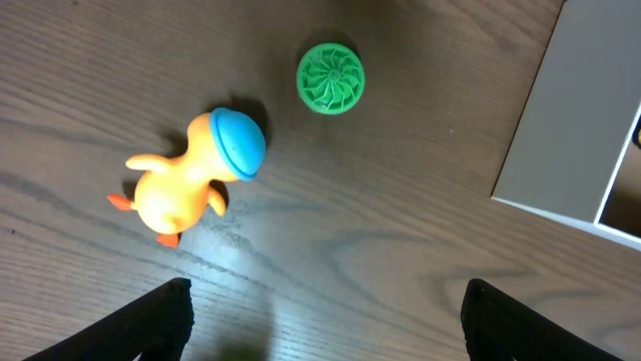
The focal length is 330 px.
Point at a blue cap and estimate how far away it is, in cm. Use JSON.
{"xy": [236, 133], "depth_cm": 21.6}
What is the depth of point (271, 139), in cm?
26.5
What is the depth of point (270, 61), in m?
0.257
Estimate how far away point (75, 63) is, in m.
0.238
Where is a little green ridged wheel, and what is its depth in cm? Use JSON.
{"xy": [331, 74], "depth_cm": 23.8}
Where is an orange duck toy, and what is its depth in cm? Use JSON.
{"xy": [223, 156], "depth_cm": 21.3}
